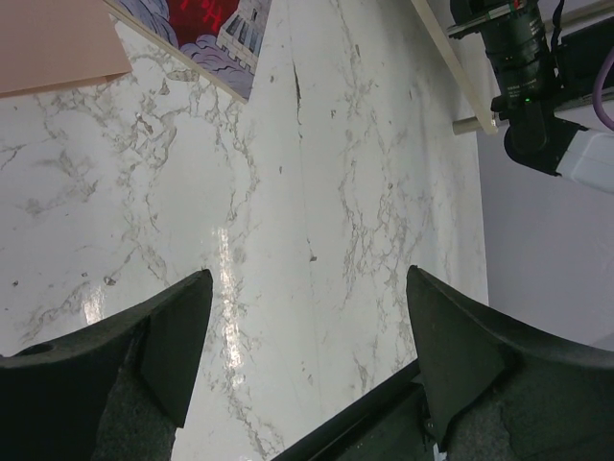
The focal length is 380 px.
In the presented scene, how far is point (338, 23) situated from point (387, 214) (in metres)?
0.220

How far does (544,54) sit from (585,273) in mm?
479

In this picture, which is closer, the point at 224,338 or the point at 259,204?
the point at 224,338

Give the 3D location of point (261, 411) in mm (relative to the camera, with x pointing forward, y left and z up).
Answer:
(297, 41, -143)

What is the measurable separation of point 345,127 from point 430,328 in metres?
0.317

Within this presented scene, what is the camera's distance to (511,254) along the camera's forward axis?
765 millimetres

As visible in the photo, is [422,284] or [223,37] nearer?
[422,284]

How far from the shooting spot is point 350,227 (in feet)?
1.309

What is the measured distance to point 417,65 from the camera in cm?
54.7

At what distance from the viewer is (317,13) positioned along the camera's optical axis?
376mm

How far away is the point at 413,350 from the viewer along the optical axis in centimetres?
49.4

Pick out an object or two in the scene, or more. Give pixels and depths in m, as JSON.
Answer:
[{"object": "flat pale brown rectangle", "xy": [48, 44], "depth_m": 0.189}]

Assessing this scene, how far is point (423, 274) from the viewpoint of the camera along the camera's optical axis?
133 mm

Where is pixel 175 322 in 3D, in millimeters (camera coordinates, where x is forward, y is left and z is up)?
(109, 40, -26)

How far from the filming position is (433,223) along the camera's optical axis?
0.558 meters

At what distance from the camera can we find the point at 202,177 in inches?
10.55

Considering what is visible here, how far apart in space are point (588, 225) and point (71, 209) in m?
0.793

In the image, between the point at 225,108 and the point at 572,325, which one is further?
the point at 572,325
